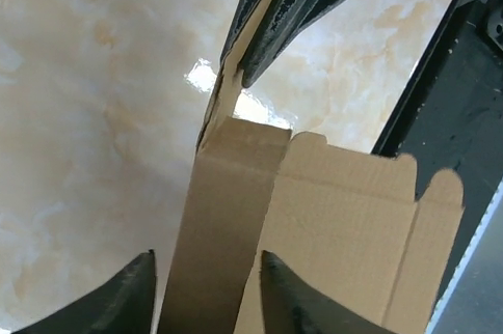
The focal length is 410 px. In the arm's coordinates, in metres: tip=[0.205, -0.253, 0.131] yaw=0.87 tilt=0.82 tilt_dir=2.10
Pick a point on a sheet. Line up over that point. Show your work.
Sheet: at (344, 221)
Where the gripper would land: (206, 263)
Error right in the image ≈ 0.082 m
Error up in the image ≈ 0.008 m
Image right, in the arm's axes = (cos(yaw), sin(yaw)) = (cos(0.87), sin(0.87)) = (0.645, 0.764)
Image up, in the arm's axes = (-sin(yaw), cos(yaw)) = (-0.764, 0.645)
Move = error right × image right + error up × image up = 0.082 × (0.645, 0.764) + 0.008 × (-0.764, 0.645) = (0.047, 0.068) m
New position = tip + move = (0.205, -0.253) + (0.047, 0.068) = (0.252, -0.185) m
Distance to move = √(0.047² + 0.068²) = 0.083 m
Lined up to begin with (within 0.02 m)? 0.083 ≥ 0.02, so no
